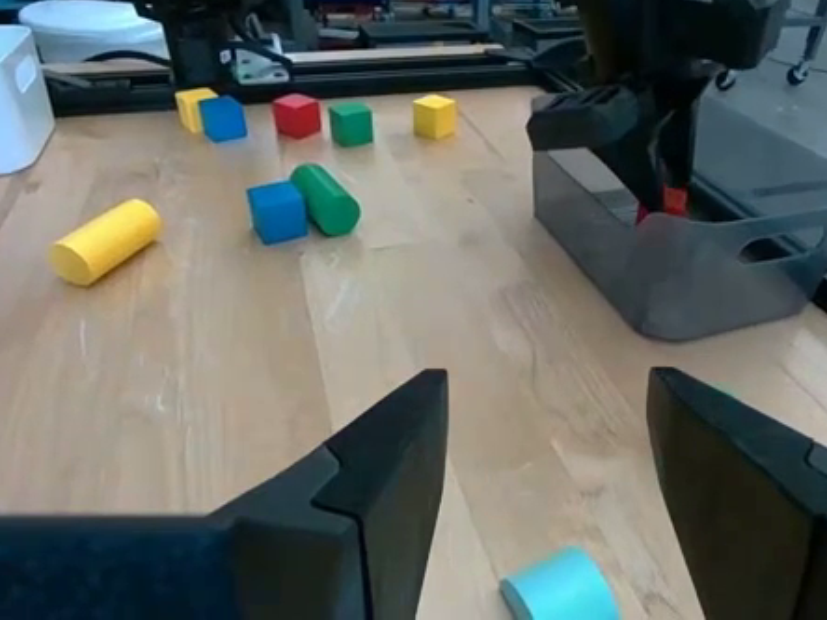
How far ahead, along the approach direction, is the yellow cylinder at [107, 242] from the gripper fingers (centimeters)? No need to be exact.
Roughly 25 cm.
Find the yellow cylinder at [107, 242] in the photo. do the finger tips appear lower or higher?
Lower.
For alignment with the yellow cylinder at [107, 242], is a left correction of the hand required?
Yes.
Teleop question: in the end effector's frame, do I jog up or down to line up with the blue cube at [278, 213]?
Down.
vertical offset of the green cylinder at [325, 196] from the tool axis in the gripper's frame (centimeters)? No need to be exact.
Down by 3 cm.
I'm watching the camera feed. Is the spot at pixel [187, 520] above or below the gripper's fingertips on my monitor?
Below.
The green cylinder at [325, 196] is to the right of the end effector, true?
No.
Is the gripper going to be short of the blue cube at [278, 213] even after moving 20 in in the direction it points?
No.
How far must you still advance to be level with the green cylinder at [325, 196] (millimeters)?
Roughly 308 mm.
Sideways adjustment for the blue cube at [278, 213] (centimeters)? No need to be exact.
Left by 15 cm.
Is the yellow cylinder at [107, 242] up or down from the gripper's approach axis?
Down.
